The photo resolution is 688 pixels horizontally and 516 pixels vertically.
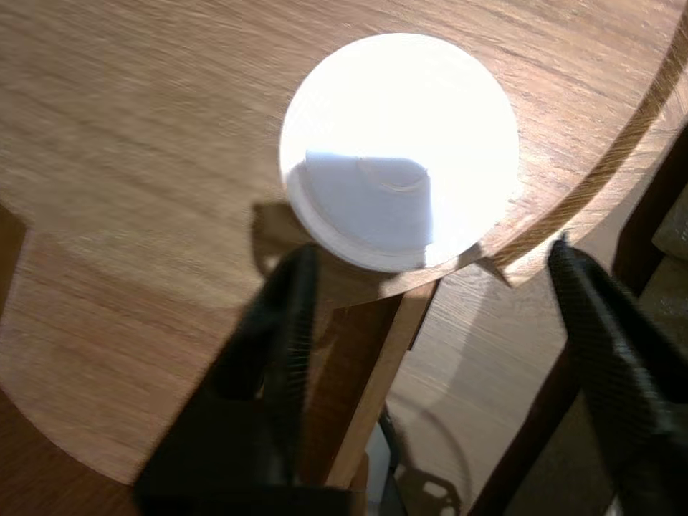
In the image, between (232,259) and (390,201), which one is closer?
(390,201)

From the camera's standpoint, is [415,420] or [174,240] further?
[415,420]

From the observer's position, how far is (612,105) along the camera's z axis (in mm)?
193

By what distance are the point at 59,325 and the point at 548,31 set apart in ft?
1.195

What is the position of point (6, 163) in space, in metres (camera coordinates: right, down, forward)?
(-0.157, -0.044, 0.228)

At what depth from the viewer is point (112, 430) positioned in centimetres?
35.5

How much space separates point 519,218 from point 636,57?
0.279ft

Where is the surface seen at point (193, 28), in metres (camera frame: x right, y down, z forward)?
(-0.066, -0.101, 0.210)

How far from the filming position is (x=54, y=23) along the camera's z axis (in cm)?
21.8

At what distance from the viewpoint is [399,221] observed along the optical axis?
0.152 metres

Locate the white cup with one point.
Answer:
(399, 143)

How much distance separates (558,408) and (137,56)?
85.8 centimetres

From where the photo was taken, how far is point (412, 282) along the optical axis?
8.28 inches

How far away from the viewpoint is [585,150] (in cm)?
19.7

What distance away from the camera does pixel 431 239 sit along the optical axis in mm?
153

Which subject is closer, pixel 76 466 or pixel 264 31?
pixel 264 31

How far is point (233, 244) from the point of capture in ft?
0.732

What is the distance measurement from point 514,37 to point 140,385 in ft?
1.082
